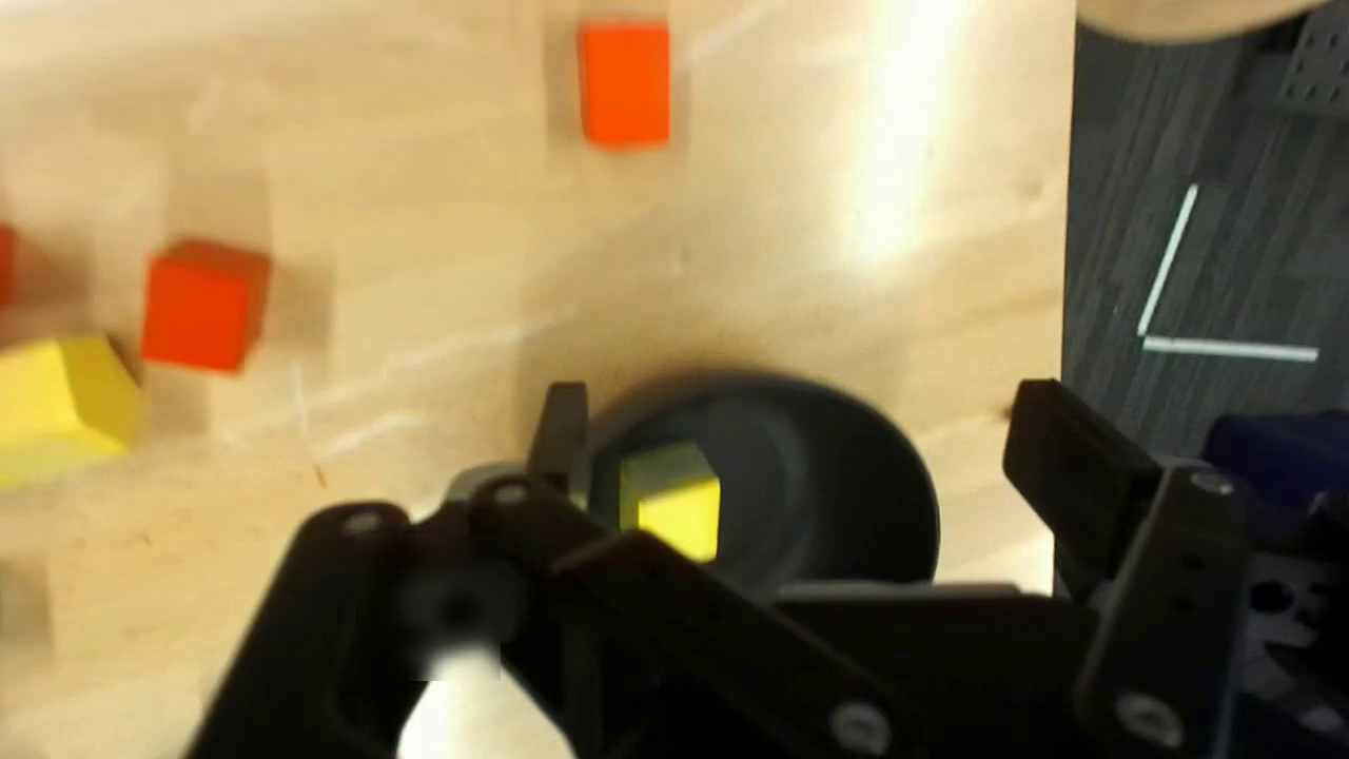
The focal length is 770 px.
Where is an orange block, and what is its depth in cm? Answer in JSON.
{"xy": [208, 277], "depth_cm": 23.5}
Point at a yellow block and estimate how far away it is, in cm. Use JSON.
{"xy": [67, 386], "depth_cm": 23.4}
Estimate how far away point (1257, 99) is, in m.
1.41
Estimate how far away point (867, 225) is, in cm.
32.1
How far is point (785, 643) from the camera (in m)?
0.07
